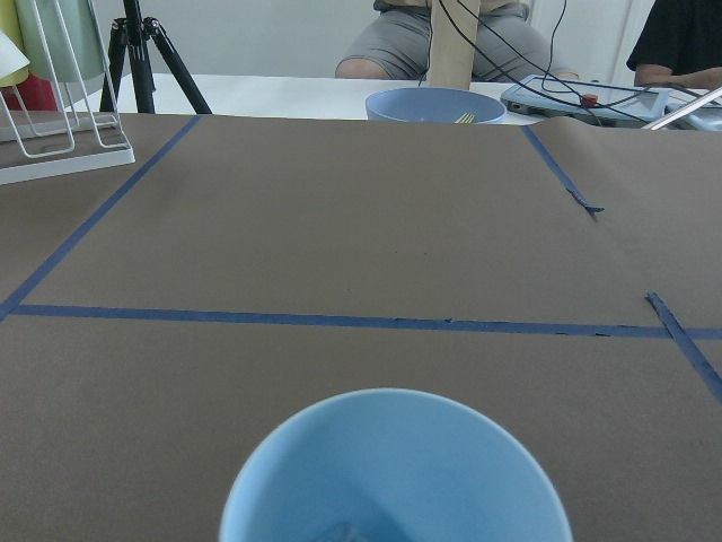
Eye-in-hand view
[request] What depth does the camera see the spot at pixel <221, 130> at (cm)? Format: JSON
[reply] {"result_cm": 60.3}
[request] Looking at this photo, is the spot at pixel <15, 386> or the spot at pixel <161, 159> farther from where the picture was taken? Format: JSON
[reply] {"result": "spot at pixel <161, 159>"}
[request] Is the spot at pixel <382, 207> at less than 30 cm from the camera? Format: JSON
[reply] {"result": false}
